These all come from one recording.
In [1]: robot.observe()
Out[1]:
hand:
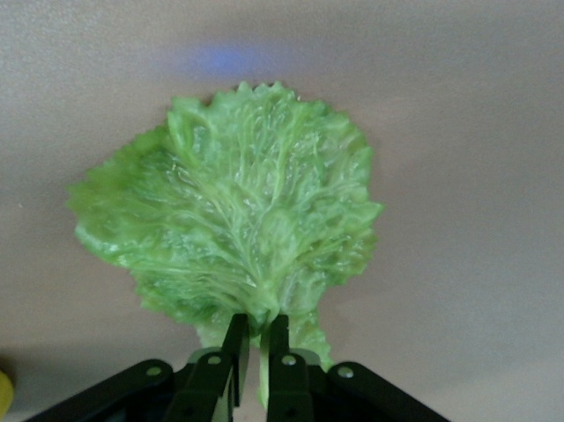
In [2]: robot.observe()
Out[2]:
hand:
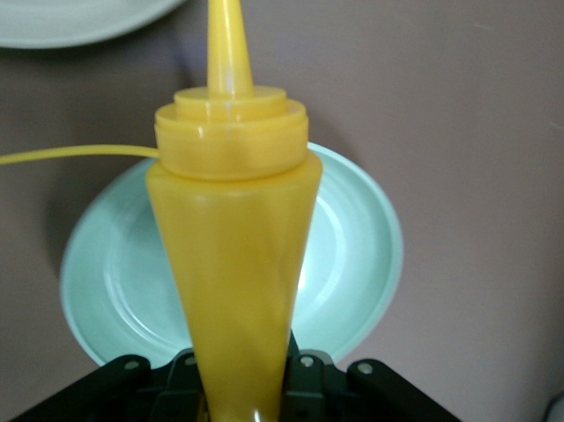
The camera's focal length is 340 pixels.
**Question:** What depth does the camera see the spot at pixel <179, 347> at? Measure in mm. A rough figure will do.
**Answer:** 236 mm

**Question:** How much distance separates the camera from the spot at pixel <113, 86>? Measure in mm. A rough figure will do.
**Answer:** 160 mm

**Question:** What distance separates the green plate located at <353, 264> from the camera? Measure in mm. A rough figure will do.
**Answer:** 242 mm

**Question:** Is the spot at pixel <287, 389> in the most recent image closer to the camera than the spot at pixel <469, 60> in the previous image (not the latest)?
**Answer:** yep

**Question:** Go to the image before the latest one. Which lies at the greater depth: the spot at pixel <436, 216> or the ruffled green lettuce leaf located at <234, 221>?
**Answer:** the spot at pixel <436, 216>

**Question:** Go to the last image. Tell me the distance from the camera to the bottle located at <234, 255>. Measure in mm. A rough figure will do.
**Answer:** 76 mm

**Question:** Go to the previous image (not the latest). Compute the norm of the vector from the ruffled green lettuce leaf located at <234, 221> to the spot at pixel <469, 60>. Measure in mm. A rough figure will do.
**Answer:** 113 mm

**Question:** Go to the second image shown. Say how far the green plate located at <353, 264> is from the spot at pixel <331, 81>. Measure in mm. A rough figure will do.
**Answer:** 124 mm

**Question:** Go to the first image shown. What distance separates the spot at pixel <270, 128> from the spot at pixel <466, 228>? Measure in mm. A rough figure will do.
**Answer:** 113 mm

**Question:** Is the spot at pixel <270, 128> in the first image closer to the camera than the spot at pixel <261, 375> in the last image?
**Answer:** nope

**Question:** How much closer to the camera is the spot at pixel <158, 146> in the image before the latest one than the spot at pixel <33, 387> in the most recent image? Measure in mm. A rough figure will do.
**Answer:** 107 mm

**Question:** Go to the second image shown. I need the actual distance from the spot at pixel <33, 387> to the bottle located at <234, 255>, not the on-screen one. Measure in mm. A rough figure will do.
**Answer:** 255 mm

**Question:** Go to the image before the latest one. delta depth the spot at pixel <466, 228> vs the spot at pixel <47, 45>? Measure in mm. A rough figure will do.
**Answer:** 60 mm

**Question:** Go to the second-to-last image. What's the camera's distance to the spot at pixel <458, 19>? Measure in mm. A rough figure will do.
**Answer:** 126 mm

